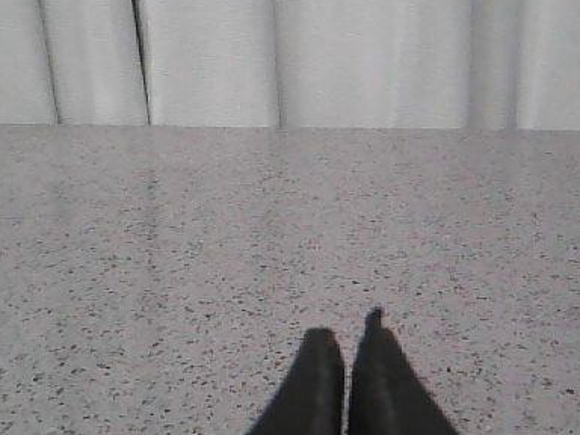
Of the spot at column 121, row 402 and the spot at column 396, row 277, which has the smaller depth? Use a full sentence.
Comparing the spot at column 121, row 402 and the spot at column 396, row 277, the smaller distance from the camera belongs to the spot at column 121, row 402.
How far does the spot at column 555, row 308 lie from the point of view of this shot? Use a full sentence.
Relative to the camera, the spot at column 555, row 308 sits at a depth of 13.3 inches.
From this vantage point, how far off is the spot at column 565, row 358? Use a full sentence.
In camera coordinates, the spot at column 565, row 358 has a depth of 11.9 inches.
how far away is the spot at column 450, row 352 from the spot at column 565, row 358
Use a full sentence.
Measured in 3D, the distance from the spot at column 565, row 358 to the spot at column 450, row 352 is 1.8 inches.
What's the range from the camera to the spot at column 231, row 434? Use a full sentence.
The spot at column 231, row 434 lies at roughly 10.5 inches from the camera.
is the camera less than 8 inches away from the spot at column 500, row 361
No
